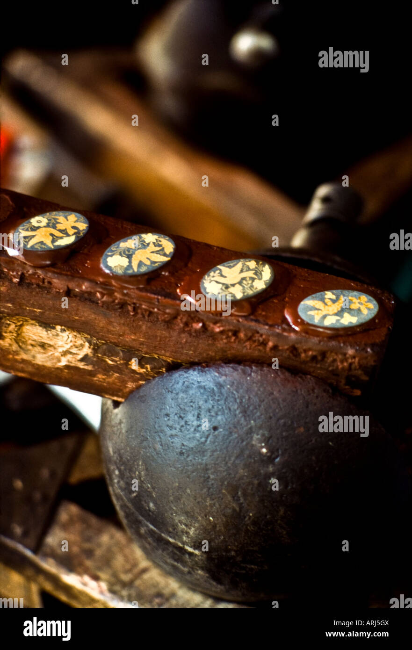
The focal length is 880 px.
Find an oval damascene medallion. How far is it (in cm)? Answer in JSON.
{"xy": [338, 308], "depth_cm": 32.1}
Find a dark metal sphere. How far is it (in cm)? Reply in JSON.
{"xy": [236, 476], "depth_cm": 32.2}
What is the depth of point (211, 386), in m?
0.327
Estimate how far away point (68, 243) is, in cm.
33.6
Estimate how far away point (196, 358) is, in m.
0.335
